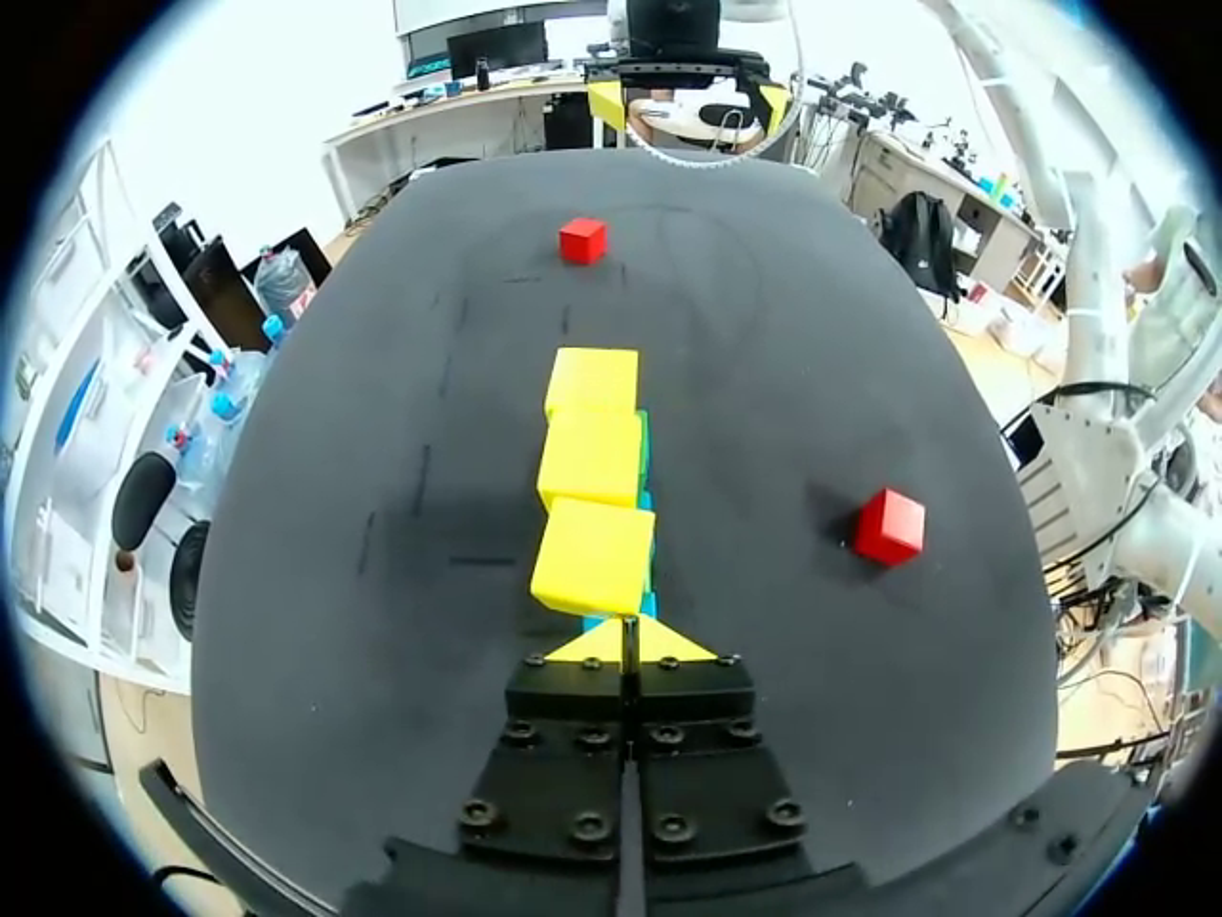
In this photo, of the bright yellow cube at (592, 449) and the red cube at (888, 526), the one closer to the camera is the bright yellow cube.
The estimated width of the bright yellow cube at (592, 449) is 0.030 m.
